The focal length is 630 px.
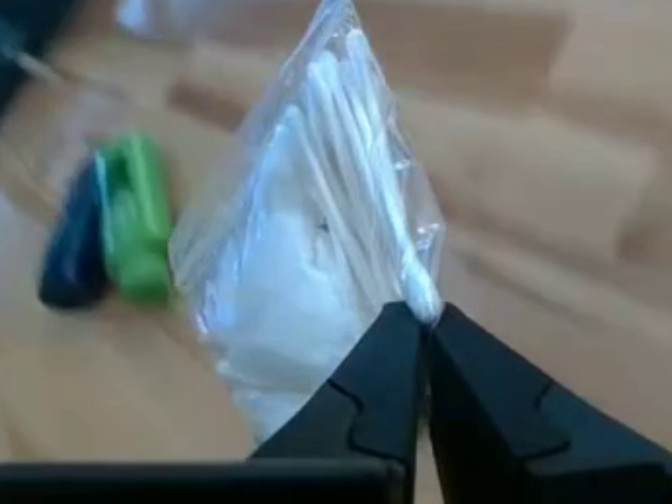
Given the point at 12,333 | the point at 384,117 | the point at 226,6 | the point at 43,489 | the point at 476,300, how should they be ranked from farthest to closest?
the point at 12,333
the point at 226,6
the point at 476,300
the point at 384,117
the point at 43,489

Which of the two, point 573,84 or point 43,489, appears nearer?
point 43,489

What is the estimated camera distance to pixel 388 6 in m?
0.282

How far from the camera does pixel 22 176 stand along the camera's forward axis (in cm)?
46.7

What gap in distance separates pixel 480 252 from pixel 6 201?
386 millimetres

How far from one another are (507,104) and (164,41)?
25.9 centimetres

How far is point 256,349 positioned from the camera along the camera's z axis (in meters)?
0.137

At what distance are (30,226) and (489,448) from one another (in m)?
0.427

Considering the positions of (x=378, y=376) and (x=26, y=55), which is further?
(x=26, y=55)

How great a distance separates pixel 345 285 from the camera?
12.3 cm

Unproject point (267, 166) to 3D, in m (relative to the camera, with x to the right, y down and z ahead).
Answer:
(-0.015, -0.019, 0.142)

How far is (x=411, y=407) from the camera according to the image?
69mm

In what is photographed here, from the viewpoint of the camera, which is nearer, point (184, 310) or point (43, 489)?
point (43, 489)

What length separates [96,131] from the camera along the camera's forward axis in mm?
418

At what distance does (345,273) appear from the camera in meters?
0.123

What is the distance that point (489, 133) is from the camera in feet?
0.745

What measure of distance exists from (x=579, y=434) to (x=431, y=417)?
0.032m

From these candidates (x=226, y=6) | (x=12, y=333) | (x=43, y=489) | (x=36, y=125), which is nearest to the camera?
(x=43, y=489)

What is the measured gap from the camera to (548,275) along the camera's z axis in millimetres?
197

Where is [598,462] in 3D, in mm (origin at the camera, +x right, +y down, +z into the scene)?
(24, 19, 57)

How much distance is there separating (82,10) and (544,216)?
44.3 centimetres

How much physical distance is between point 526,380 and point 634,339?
0.389ft

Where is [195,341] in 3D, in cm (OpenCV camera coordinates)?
(-6.3, 4.0, 29.1)
